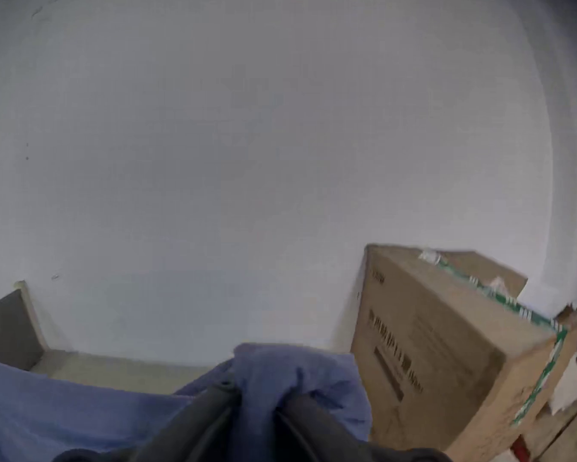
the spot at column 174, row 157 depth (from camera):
69.7 cm
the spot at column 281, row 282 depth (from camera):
82.0 cm
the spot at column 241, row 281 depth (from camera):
80.1 cm
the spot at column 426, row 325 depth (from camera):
46.8 cm
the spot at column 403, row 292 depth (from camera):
58.8 cm
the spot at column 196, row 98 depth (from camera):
66.7 cm
